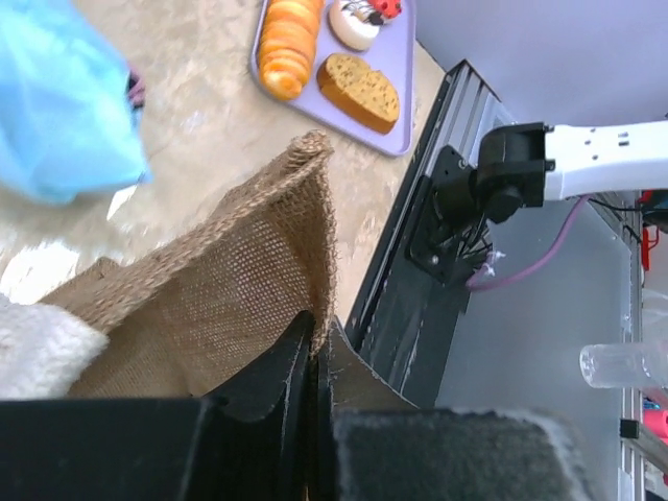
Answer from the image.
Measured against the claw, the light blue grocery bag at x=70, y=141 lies left.
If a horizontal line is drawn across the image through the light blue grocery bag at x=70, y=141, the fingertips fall below it.
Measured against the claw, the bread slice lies right.
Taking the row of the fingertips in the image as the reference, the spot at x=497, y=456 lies below it.
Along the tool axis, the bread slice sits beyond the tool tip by 375mm.
